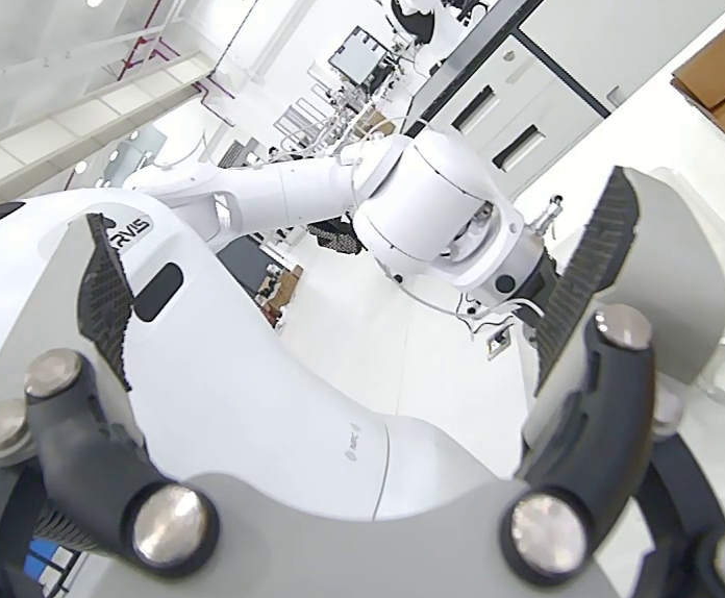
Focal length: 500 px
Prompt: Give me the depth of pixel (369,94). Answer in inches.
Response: 175.7 inches.

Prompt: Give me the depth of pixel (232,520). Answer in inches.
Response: 2.7 inches.

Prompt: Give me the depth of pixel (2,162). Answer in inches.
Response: 183.7 inches.

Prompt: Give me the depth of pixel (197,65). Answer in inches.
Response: 225.3 inches.

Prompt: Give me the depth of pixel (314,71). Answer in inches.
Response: 206.8 inches.

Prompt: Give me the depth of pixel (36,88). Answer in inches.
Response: 185.5 inches.

